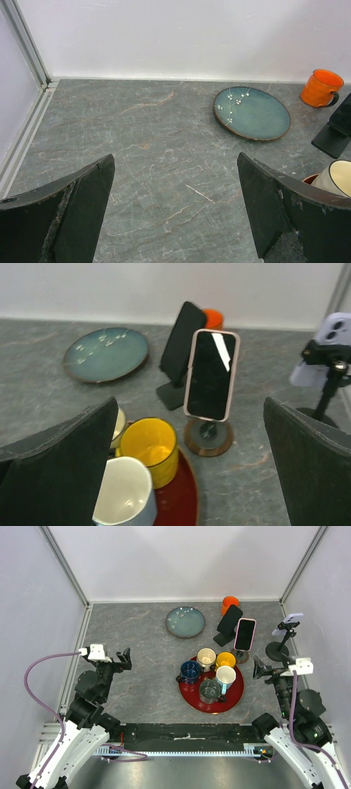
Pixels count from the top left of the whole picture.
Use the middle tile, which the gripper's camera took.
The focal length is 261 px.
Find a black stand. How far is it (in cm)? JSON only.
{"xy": [171, 395], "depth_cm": 56.8}
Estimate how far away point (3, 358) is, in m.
0.685
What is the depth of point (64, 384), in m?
0.610
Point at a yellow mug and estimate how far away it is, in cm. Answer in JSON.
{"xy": [149, 449], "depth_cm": 46.0}
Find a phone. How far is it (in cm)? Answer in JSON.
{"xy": [211, 373], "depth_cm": 43.2}
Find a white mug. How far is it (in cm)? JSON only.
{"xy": [122, 493], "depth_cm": 34.8}
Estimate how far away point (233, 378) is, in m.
0.423
